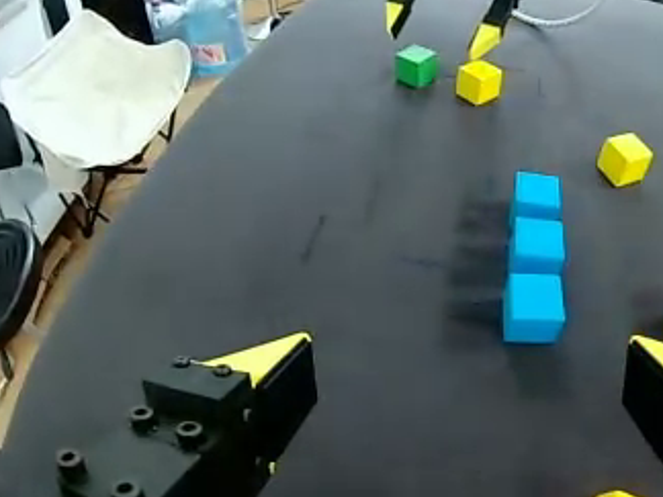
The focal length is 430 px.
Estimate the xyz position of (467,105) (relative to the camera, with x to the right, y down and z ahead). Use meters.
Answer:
(0.125, -0.135, 0.375)

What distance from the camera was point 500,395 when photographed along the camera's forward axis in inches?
8.45

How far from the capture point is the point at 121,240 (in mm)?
328

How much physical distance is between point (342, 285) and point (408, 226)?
2.54 inches

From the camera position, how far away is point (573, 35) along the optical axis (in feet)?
1.461

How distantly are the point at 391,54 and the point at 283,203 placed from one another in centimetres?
24.3

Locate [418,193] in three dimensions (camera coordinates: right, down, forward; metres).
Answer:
(0.064, -0.041, 0.314)

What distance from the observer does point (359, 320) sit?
0.259m

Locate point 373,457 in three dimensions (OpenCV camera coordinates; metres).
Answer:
(0.015, 0.109, 0.208)

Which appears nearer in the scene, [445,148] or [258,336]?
[258,336]

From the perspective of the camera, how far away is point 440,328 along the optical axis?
0.811 ft

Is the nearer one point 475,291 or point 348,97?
point 475,291

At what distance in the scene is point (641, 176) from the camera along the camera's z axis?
28.1 cm

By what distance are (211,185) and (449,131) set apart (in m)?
0.210

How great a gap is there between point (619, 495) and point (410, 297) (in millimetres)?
167

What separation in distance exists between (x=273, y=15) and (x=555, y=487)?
97.64 inches

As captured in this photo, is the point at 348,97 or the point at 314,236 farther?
the point at 348,97

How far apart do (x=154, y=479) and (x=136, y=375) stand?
0.227 m

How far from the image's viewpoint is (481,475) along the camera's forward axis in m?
0.191

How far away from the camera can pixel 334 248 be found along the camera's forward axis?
295 mm

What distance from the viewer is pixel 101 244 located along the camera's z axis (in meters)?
0.327

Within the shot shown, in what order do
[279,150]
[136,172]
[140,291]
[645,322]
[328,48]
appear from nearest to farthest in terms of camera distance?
[645,322]
[140,291]
[279,150]
[328,48]
[136,172]

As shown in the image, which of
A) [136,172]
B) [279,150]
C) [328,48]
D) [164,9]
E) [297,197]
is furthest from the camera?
[164,9]
